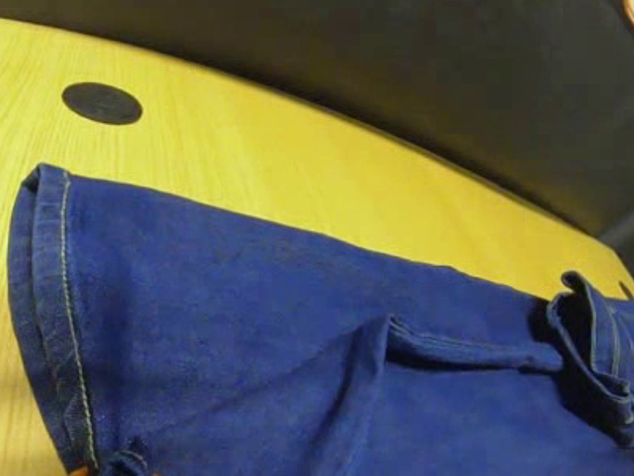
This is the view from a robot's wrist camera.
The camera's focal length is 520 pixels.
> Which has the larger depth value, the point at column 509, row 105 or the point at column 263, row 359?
the point at column 509, row 105
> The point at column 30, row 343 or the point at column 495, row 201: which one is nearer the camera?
the point at column 30, row 343
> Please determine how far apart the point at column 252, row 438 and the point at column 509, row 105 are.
521 millimeters
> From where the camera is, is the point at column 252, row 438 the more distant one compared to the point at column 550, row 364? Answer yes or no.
no
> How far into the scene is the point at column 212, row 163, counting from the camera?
325 millimeters
